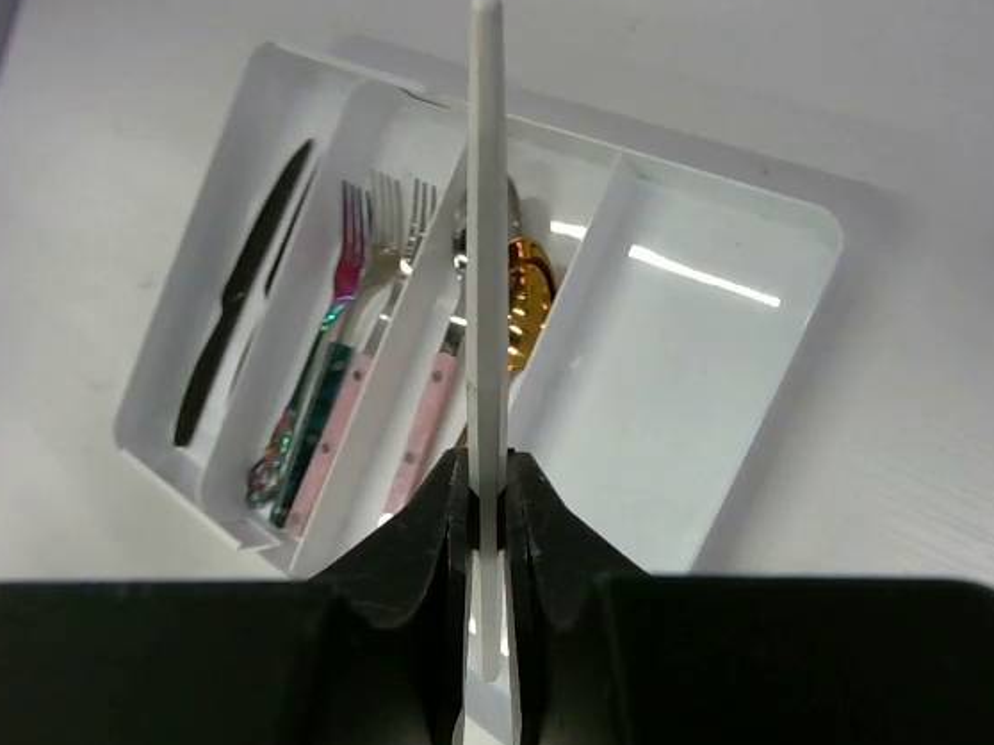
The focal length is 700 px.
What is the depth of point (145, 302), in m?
0.501
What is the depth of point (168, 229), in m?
0.497
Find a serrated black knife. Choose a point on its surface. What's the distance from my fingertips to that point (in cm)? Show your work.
Where the fingertips would meet: at (487, 466), depth ≈ 14.9 cm
Serrated black knife: at (262, 236), depth ≈ 44.6 cm
Forward = object depth − fingertip depth = 44.6 − 14.9 = 29.7 cm
Right of the fingertips ≈ -14.3 cm
Down from the fingertips ≈ -10.4 cm
Straight-line distance = √(forward² + right² + down²) = √(29.7² + (-14.3)² + (-10.4)²) = 34.6 cm
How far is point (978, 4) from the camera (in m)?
0.281
